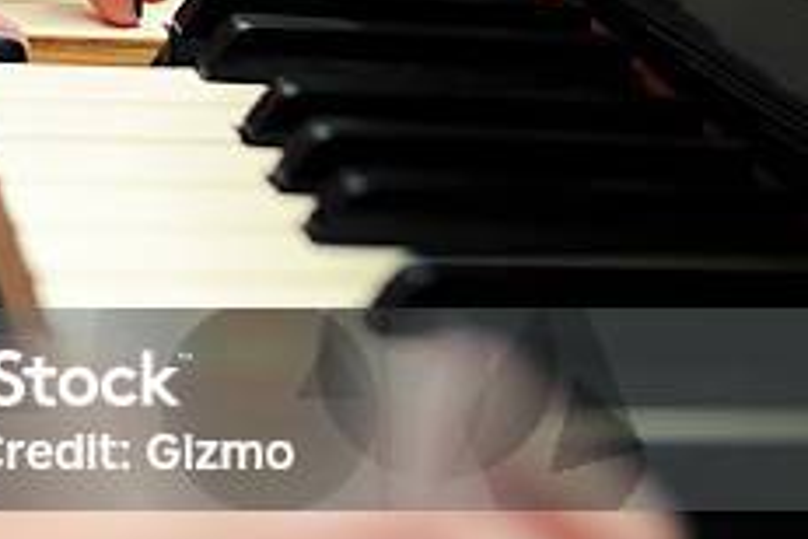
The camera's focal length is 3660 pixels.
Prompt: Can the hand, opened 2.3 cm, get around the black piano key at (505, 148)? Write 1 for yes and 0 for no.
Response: 1

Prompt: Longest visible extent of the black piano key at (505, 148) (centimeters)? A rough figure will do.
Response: Approximately 8 cm.

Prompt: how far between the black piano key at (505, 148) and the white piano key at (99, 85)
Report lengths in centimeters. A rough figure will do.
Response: It's about 8 cm.

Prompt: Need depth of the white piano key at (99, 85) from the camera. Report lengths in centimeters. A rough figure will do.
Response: 68 cm, roughly.

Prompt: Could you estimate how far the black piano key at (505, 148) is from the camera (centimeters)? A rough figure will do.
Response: It's 64 cm away.

